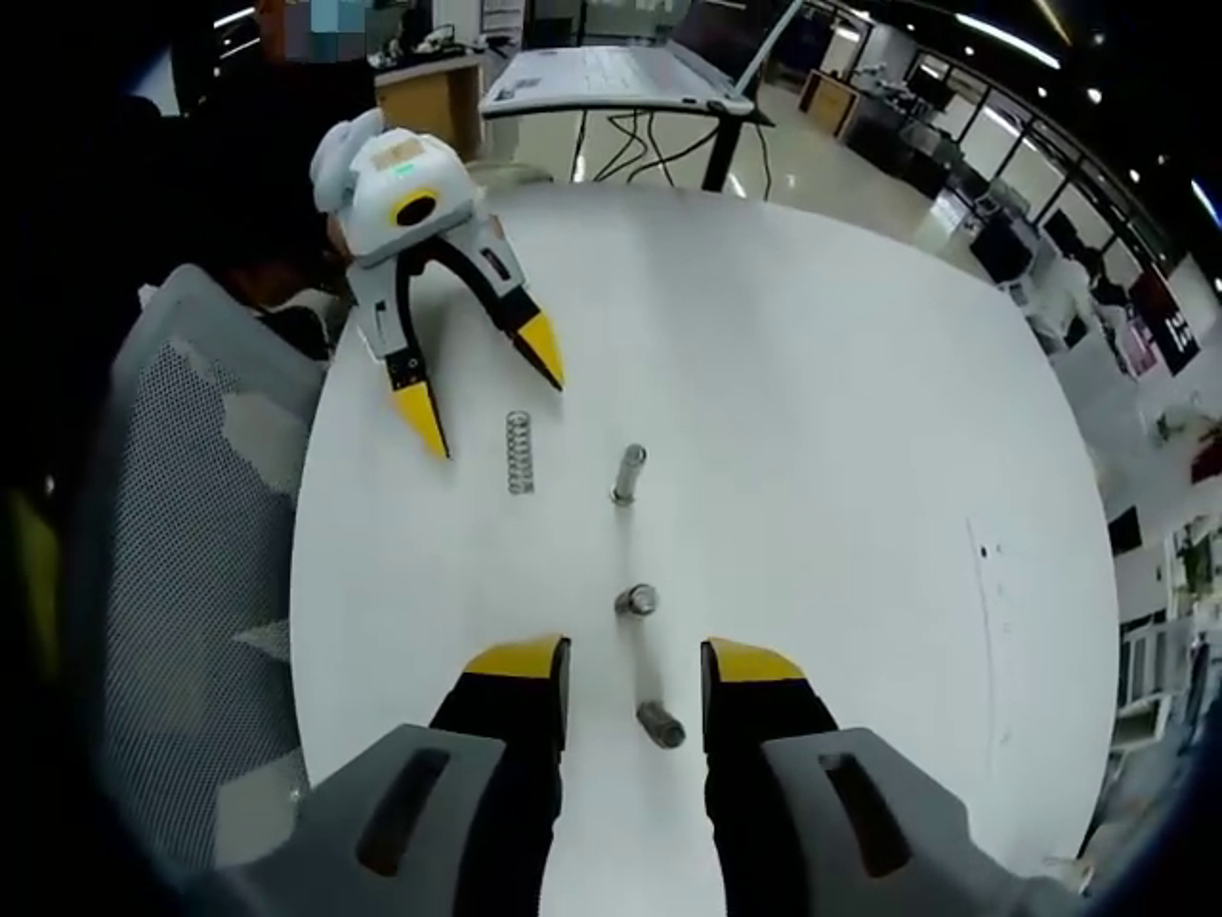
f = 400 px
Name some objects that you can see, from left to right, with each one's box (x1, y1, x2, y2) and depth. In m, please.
- metal spring: [506, 411, 535, 495], 0.262 m
- metal bolt: [611, 443, 647, 506], 0.203 m
- metal bolt: [615, 585, 659, 617], 0.178 m
- metal bolt: [636, 701, 685, 749], 0.156 m

